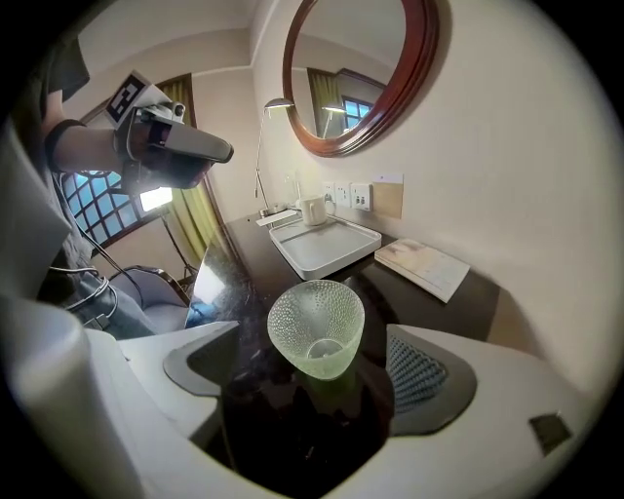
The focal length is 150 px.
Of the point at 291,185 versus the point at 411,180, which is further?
the point at 291,185

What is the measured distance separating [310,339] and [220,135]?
5.507ft

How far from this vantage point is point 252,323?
0.221 metres

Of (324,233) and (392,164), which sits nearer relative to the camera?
(392,164)

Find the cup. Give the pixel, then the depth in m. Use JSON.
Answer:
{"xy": [315, 339], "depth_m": 0.106}

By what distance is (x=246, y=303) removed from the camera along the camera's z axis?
0.261 meters

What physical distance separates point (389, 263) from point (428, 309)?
11.9 cm

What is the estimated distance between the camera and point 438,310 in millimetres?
177

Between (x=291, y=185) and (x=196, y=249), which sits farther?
(x=196, y=249)

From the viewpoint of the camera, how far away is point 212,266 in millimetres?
411

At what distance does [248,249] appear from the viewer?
472 mm

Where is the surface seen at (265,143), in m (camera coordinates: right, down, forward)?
(-0.449, -1.018, 1.149)

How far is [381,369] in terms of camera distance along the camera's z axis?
0.439 ft

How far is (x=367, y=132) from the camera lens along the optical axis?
1.035 feet

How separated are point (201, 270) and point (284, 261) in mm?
289

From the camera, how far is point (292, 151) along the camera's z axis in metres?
0.774

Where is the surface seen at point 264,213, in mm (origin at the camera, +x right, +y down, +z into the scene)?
(-296, -233, 844)

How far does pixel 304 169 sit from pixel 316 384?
2.801ft
